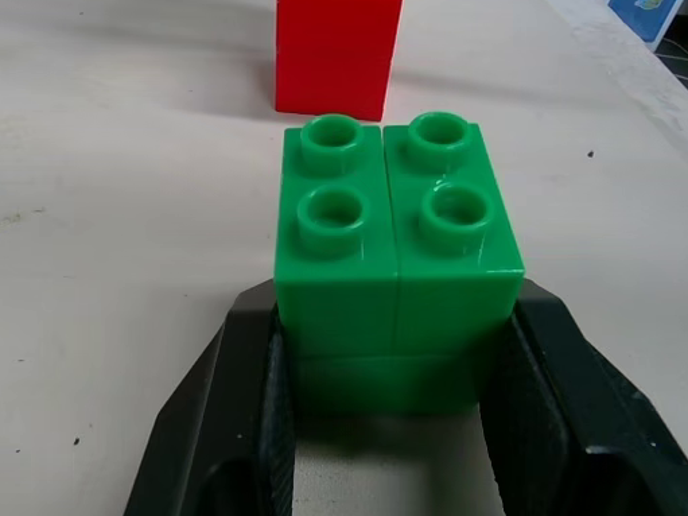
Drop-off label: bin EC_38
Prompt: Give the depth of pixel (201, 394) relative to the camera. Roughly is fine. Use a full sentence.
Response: Pixel (201, 394) appears at a camera distance of 0.07 m.

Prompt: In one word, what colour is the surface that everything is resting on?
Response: White

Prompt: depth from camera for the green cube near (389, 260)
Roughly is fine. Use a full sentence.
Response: The estimated depth of the green cube near (389, 260) from the camera is 0.07 m.

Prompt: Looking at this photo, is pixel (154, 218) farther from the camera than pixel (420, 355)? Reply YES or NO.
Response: YES

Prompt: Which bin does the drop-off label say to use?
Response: Bin EC_38

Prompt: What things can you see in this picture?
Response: Green toy bricks with round studs, a red block, two black gripper jaws, and part of a blue object in the top right corner.

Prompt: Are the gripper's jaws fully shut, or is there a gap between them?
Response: Open, with a gap between them

